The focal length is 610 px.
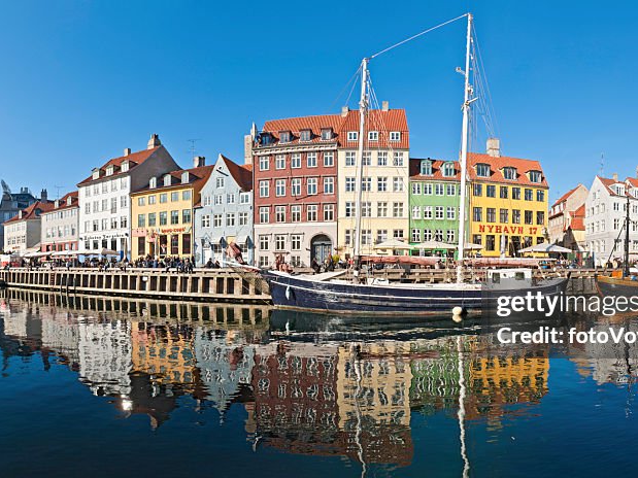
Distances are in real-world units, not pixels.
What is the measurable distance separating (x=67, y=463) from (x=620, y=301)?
131 feet

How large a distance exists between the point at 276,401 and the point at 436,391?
4.27m

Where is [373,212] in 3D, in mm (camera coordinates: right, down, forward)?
(5696, -2720, 62586)

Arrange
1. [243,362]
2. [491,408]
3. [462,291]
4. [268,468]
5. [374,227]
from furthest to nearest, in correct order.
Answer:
[374,227]
[462,291]
[243,362]
[491,408]
[268,468]

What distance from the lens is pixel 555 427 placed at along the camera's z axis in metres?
12.6

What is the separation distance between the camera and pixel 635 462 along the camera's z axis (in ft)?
34.4

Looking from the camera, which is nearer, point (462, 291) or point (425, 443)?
point (425, 443)

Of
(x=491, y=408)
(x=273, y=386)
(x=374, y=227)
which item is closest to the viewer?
(x=491, y=408)

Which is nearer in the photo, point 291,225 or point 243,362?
point 243,362

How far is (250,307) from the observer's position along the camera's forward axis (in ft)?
149

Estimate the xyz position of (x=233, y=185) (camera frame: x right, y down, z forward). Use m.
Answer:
(-9.59, -6.05, 70.66)

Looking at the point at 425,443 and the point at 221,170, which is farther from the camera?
the point at 221,170

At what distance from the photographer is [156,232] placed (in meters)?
79.6

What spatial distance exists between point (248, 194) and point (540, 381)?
55.1m

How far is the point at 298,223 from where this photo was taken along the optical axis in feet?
211

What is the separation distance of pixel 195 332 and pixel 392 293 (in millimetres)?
10882

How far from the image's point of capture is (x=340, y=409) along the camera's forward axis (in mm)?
14558

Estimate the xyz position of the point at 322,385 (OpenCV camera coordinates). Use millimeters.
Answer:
(112, 4147, 17292)

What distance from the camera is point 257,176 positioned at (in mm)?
67095

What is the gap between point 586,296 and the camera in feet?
146

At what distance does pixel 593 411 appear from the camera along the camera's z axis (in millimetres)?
13718

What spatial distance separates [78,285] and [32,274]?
49.4 ft

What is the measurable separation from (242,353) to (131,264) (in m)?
46.7
